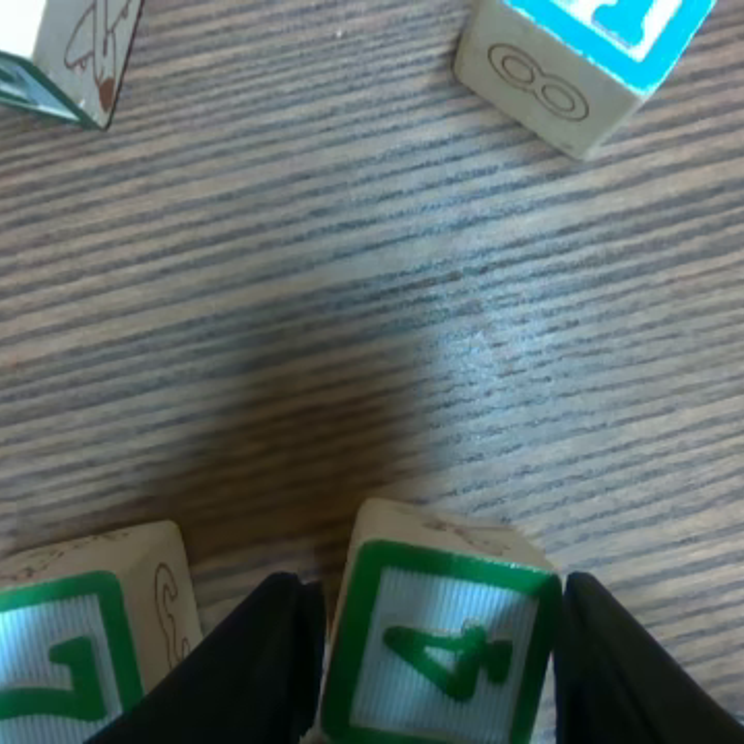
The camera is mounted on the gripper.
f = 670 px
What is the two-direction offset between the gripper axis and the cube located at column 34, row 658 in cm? Left by 5.1 centimetres; down by 0.2 centimetres
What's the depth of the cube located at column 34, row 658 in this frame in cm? 9.0 centimetres
